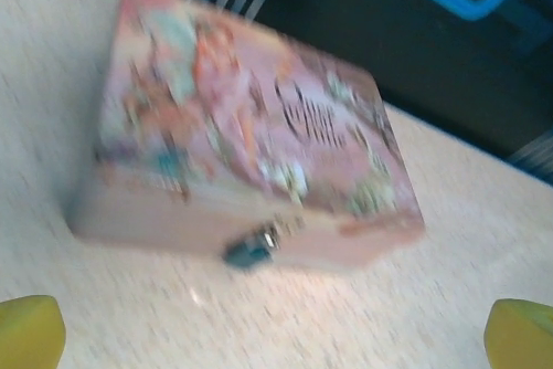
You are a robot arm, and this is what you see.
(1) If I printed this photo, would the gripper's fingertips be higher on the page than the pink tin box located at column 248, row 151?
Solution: no
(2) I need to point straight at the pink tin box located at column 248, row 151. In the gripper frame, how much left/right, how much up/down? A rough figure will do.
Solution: 16mm to the left; 48mm down
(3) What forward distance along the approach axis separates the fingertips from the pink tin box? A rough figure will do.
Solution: about 183mm
